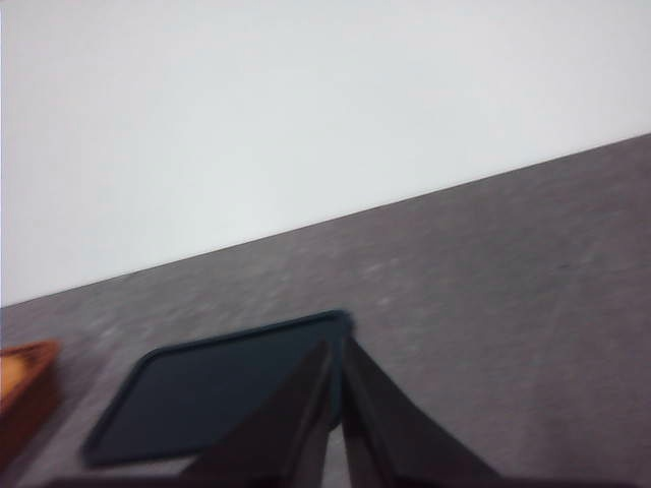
Q1. How far is the black tray located at (x=202, y=391) to the point at (x=213, y=387)?
A1. 0.4 in

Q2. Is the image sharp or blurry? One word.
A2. Blurry

Q3. how far apart the point at (x=405, y=229) and the point at (x=528, y=80)
A3. 10.9 in

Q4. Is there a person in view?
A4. No, nobody is visible.

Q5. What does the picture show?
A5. A shallow dark tray sits on a grey surface, with part of an orange-brown object at the left edge, a pale background above and dark gripper fingers at the bottom.

